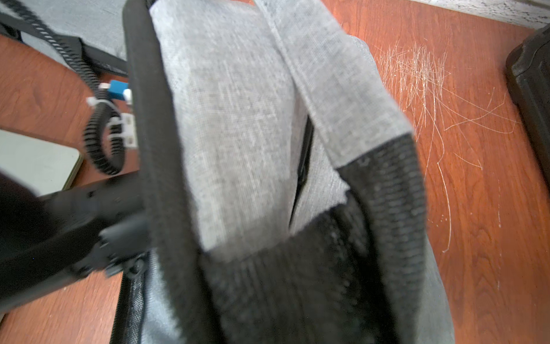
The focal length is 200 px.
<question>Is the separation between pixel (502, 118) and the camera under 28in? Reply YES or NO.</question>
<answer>YES</answer>
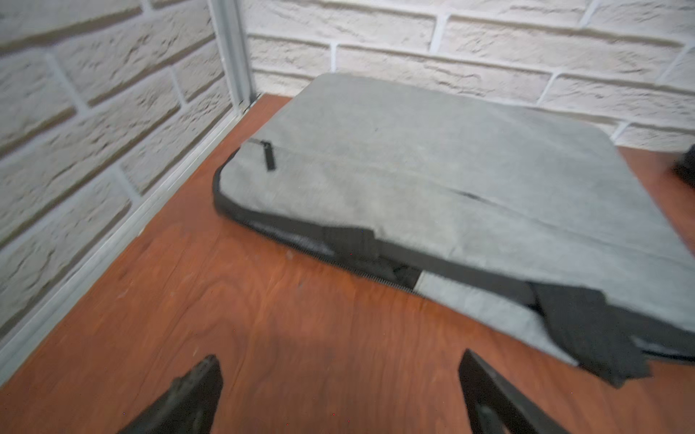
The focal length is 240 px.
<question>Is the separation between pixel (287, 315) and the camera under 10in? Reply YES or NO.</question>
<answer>YES</answer>
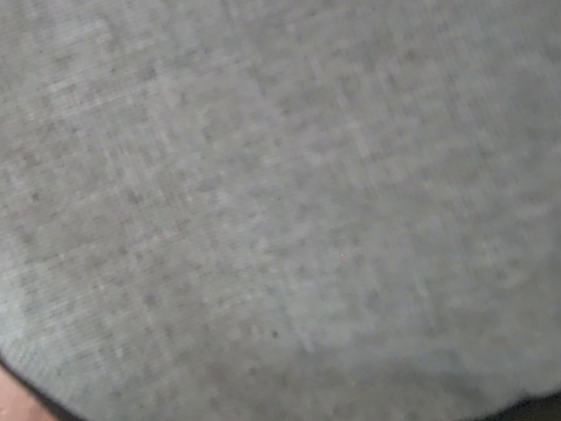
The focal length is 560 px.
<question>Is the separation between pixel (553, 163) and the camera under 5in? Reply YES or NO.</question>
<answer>YES</answer>
